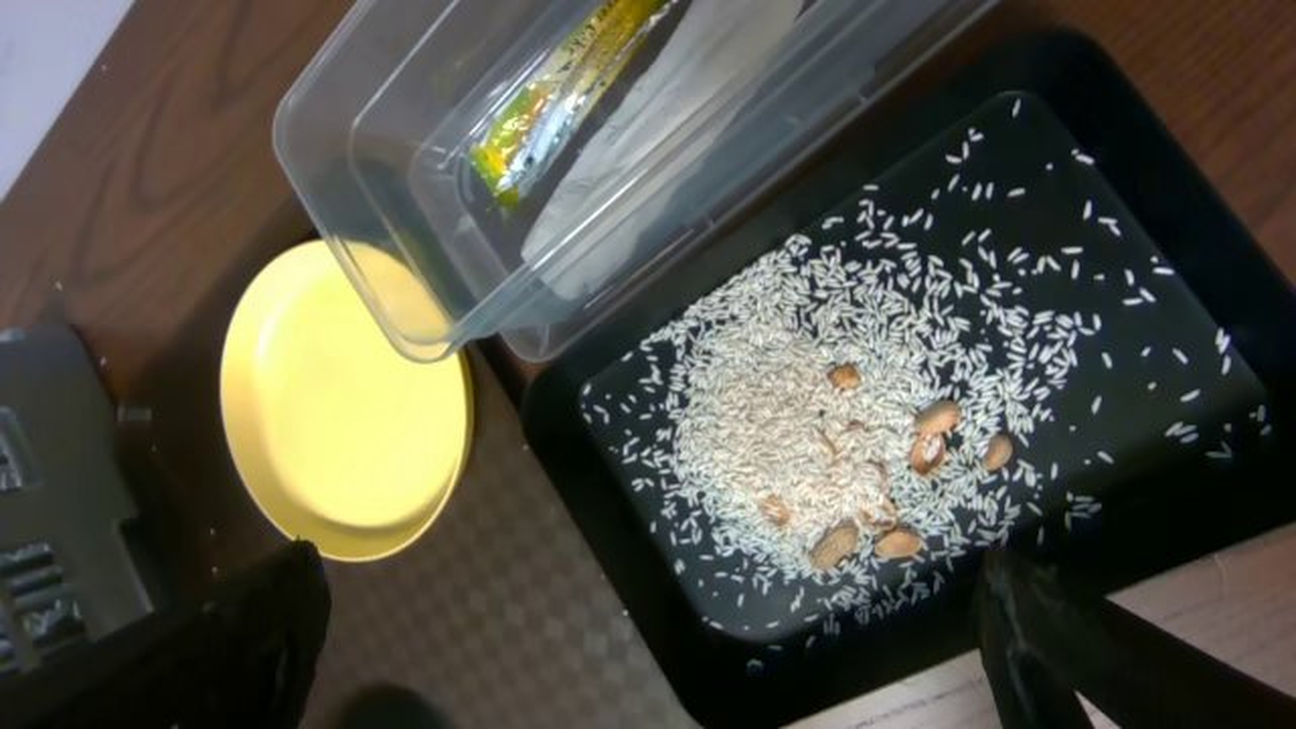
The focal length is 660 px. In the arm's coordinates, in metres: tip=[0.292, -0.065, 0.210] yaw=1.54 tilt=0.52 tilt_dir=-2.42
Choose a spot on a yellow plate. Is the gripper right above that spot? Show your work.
Yellow plate: at (349, 418)
Going straight down, the gripper lands at: (816, 414)
Error right in the picture: about -0.274 m
Error up in the picture: about -0.017 m
Picture right, in the arm's axes = (cos(yaw), sin(yaw)) = (cos(1.54), sin(1.54)) = (0.031, 1.000)
Picture up, in the arm's axes = (-sin(yaw), cos(yaw)) = (-1.000, 0.031)
Move = error right * picture right + error up * picture up = -0.274 * (0.031, 1.000) + (-0.017) * (-1.000, 0.031) = (0.009, -0.275) m
Goal = tip + move = (0.292, -0.065) + (0.009, -0.275) = (0.301, -0.340) m
Length of the move = sqrt(0.009^2 + (-0.275)^2) = 0.275 m
Lined up (within 0.02 m)? 0.275 >= 0.02, so no
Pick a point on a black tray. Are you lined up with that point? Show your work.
Black tray: at (1195, 507)
Going straight down, the gripper lands at: (816, 414)
Error right in the picture: about 0.141 m
Error up in the picture: about -0.026 m
Picture right, in the arm's axes = (cos(yaw), sin(yaw)) = (cos(1.54), sin(1.54)) = (0.031, 1.000)
Picture up, in the arm's axes = (-sin(yaw), cos(yaw)) = (-1.000, 0.031)
Move = error right * picture right + error up * picture up = 0.141 * (0.031, 1.000) + (-0.026) * (-1.000, 0.031) = (0.030, 0.140) m
Goal = tip + move = (0.292, -0.065) + (0.030, 0.140) = (0.322, 0.075) m
Length of the move = sqrt(0.030^2 + 0.140^2) = 0.143 m
Lined up (within 0.02 m)? 0.143 >= 0.02, so no
